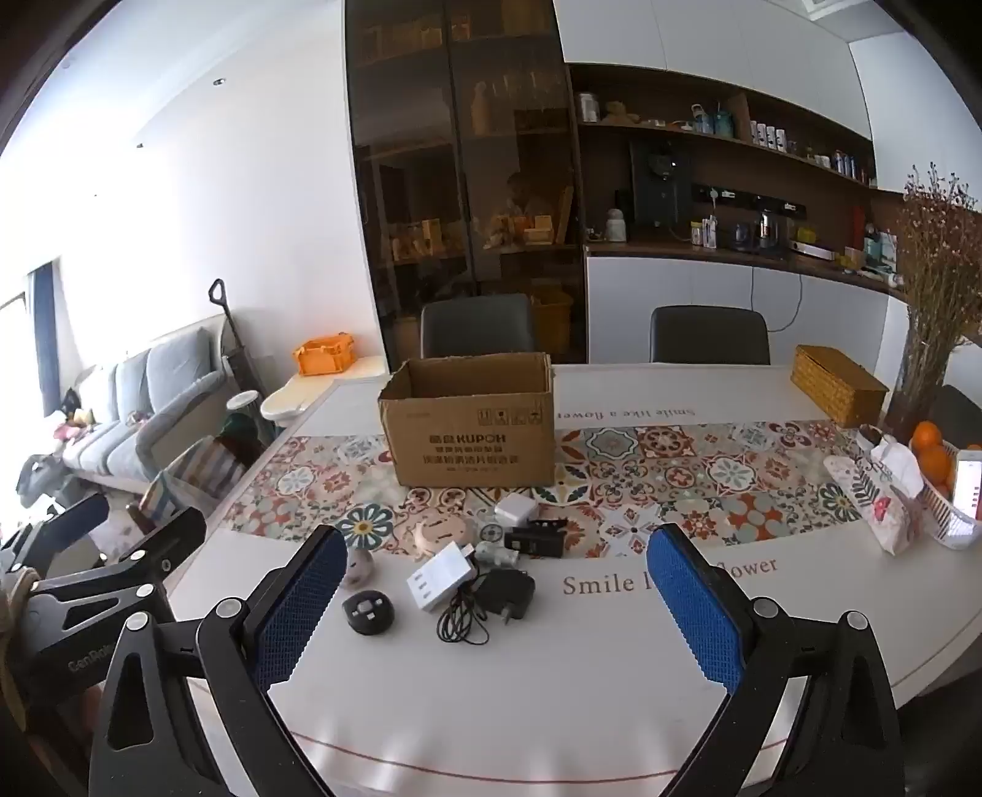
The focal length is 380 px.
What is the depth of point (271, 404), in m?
1.53
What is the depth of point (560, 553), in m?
0.42
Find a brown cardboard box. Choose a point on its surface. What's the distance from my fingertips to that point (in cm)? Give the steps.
Where the fingertips would meet: pixel (499, 526), depth: about 12.9 cm
Brown cardboard box: pixel (461, 422), depth: about 49.5 cm
Ahead = object depth - fingertip depth = 49.5 - 12.9 = 36.6 cm
Right of the fingertips: about -4.7 cm
Down from the fingertips: about -3.7 cm
Straight-line distance = sqrt(ahead^2 + right^2 + down^2) = sqrt(36.6^2 + (-4.7)^2 + (-3.7)^2) = 37.1 cm
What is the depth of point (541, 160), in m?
1.14
